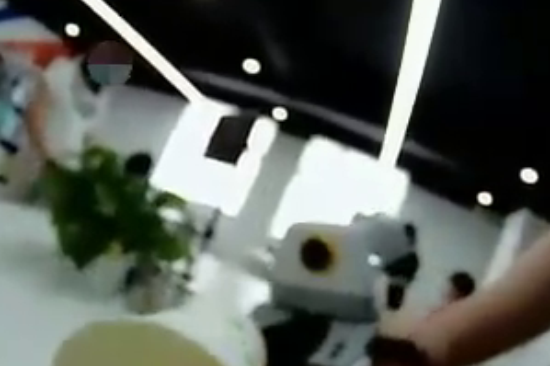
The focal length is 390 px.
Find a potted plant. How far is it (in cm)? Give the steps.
Position in the image: (122, 227)
Edge pixels: (81, 269), (144, 178)
Size in pixels = √((144 - 81)² + (269 - 178)²) = 111 px
Actual size ≈ 23.9 cm
Depth = focal length × actual size / size in pixels = 390 × 23.9 / 111 = 84.0 cm
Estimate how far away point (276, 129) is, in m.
5.64
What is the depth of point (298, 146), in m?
5.53
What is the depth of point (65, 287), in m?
0.76
